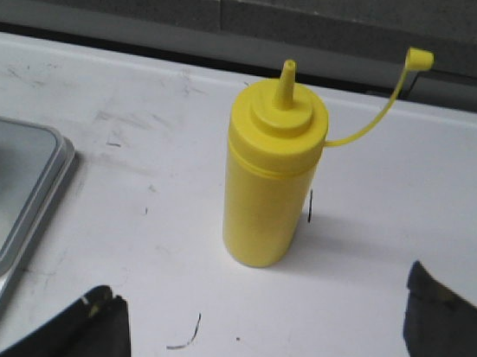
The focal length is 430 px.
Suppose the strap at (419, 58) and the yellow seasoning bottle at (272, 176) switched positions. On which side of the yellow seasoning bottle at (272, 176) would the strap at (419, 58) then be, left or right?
Left
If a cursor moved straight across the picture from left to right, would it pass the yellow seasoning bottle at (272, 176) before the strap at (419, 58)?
Yes
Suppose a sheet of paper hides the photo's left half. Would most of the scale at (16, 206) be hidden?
Yes
